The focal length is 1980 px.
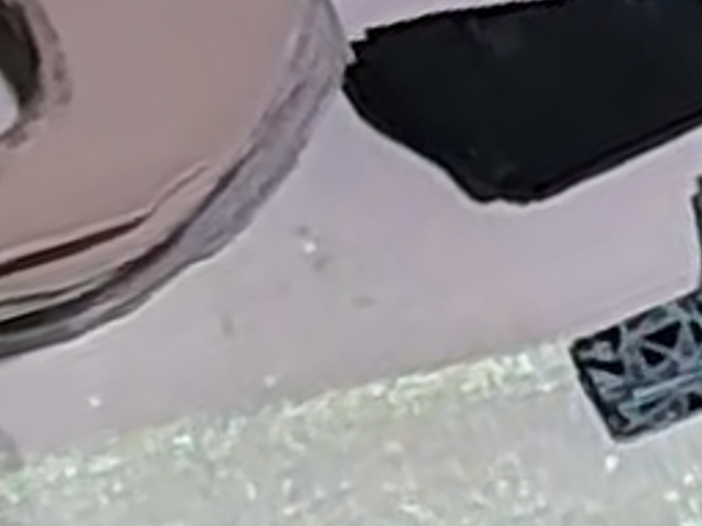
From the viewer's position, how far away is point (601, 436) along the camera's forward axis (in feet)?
2.036

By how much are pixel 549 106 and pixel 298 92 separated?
8.4 centimetres

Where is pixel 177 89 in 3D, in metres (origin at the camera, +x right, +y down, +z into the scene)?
(-0.053, -0.052, 0.600)

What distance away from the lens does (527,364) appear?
62.7 cm

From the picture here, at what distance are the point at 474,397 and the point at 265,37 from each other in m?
0.130

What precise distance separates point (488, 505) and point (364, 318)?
74 millimetres

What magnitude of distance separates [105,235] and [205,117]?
0.160ft

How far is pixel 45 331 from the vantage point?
61.5 cm

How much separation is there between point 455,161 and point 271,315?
0.080 m

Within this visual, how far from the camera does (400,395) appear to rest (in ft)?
2.051

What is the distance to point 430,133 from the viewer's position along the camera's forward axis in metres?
0.652

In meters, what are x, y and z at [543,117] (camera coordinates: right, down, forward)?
(0.063, -0.048, 0.656)

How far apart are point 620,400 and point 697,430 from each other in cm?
2.6

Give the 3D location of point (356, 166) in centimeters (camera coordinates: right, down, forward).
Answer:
(0.2, -3.2, 65.6)

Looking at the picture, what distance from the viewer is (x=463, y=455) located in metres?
0.616

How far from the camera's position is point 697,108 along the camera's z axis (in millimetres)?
663

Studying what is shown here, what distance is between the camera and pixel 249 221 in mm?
642

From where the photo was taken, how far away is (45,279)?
57.6cm
